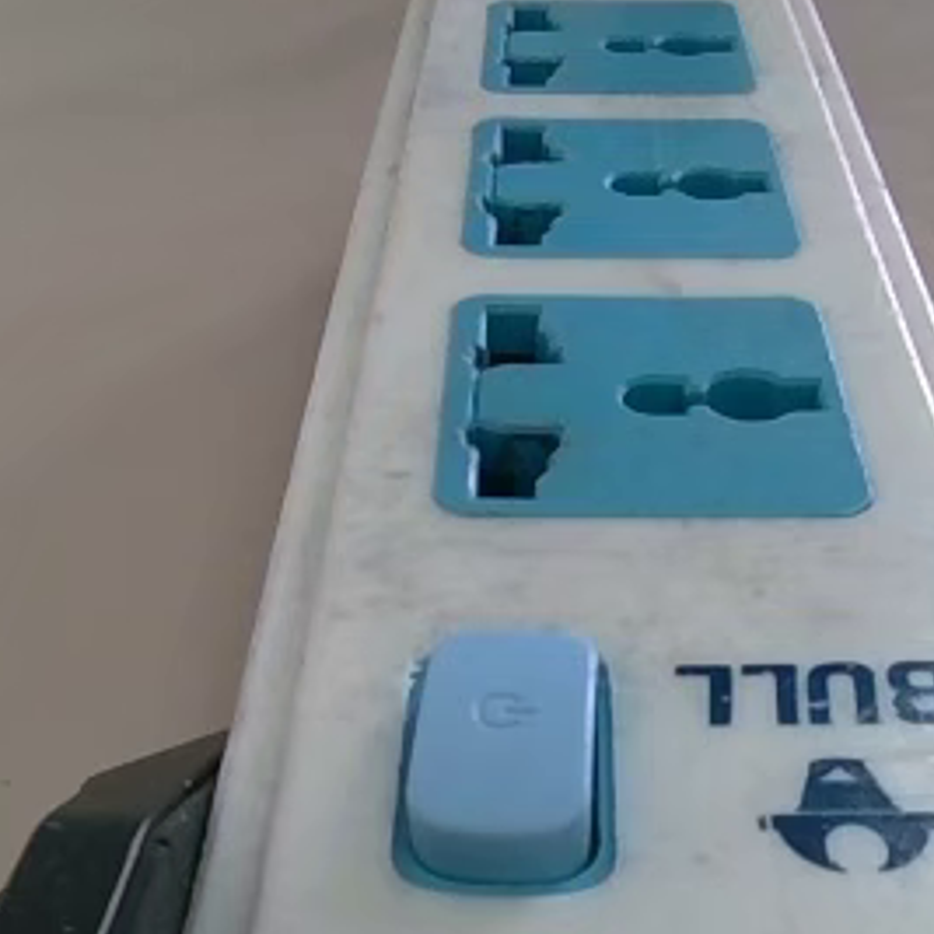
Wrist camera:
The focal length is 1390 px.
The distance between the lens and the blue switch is 7.6 centimetres.
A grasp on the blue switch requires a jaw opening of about 1.1 centimetres.
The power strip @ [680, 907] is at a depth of 7.6 centimetres.
